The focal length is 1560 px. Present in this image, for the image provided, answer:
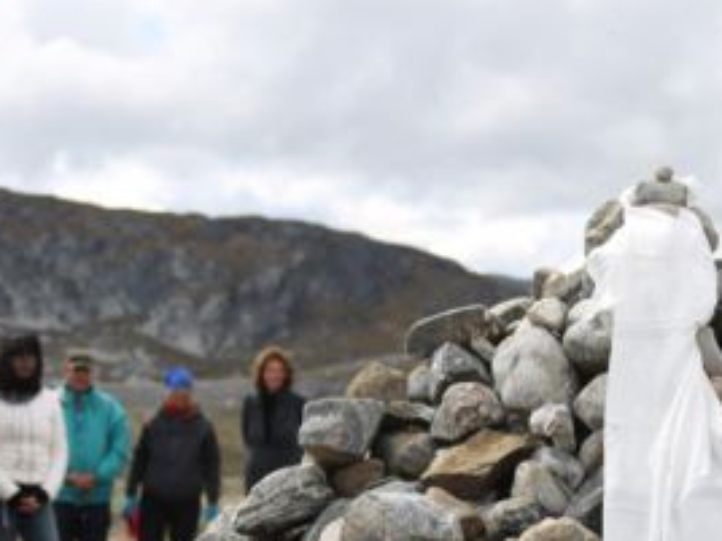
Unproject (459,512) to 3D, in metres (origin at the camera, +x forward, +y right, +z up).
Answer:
(6.56, 0.42, -1.03)

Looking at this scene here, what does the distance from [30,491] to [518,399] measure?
4215mm

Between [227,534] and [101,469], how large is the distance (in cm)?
366

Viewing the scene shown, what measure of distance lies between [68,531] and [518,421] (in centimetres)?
489

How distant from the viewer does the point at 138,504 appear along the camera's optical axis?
11387 mm

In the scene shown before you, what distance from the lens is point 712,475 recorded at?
629cm

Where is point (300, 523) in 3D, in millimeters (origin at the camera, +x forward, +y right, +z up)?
(7436, -292, -1219)

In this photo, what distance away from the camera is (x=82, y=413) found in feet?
36.0

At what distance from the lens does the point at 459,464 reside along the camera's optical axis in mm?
6991

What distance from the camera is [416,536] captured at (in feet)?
20.5

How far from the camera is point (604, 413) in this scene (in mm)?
6870

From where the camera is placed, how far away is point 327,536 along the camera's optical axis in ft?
22.7

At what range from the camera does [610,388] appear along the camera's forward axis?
667 cm

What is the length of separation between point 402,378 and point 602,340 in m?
1.29

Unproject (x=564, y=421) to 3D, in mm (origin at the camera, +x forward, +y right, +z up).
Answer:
(6992, 917, -681)

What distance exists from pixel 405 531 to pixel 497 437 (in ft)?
3.35

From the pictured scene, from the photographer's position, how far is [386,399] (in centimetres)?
789
